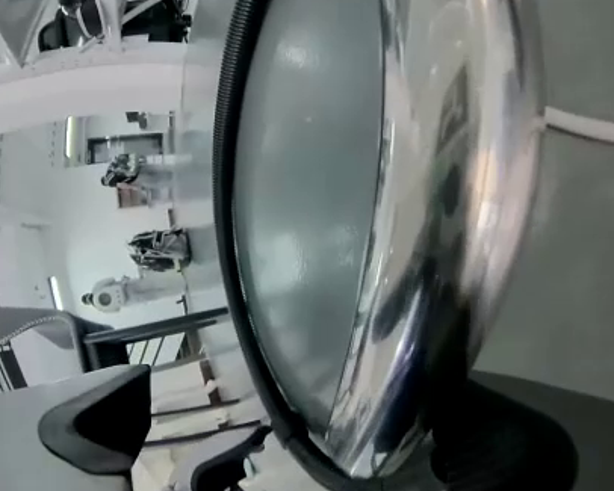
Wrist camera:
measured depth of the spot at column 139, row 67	2.2 feet
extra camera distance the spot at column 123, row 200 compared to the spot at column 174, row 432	7.3 feet
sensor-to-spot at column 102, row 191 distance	10.4 feet
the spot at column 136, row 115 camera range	14.7 feet
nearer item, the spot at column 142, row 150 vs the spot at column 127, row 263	The spot at column 127, row 263
